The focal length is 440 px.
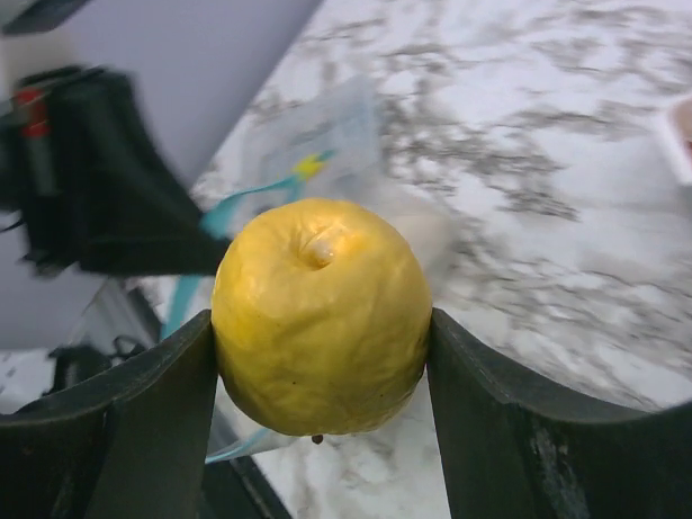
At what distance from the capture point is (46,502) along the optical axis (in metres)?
0.06

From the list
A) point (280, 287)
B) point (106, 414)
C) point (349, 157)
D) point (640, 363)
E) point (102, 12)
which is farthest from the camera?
point (102, 12)

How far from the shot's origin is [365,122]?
51.5 cm

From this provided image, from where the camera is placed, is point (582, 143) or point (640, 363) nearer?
point (640, 363)

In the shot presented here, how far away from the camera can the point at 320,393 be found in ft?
0.38

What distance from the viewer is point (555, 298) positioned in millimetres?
367

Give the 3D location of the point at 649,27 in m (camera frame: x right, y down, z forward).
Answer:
(0.284, -0.217, 0.409)

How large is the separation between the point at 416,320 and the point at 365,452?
0.33 m

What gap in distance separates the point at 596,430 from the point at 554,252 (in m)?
0.37

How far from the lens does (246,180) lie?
58.9 cm

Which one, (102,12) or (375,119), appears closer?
(375,119)

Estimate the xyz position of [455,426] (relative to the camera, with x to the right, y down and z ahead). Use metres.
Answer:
(0.026, 0.040, 0.105)

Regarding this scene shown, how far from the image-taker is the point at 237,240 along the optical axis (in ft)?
0.42

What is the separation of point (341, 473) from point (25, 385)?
330mm

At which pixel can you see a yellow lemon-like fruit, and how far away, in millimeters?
[322, 313], 111 millimeters

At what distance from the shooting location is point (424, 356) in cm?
13.2

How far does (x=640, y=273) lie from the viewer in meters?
0.34

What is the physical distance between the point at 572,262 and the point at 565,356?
7.9 cm
